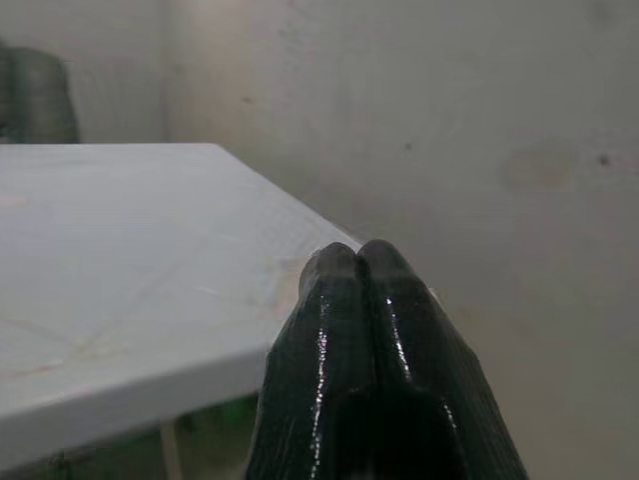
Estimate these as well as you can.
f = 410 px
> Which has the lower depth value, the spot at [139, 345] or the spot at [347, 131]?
The spot at [139, 345], I think.
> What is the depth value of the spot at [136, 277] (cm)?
It's roughly 36.9 cm from the lens.
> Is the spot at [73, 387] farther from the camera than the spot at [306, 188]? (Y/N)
N
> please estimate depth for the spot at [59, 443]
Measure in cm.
23.4 cm.
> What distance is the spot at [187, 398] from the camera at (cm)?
Looks like 26.5 cm.
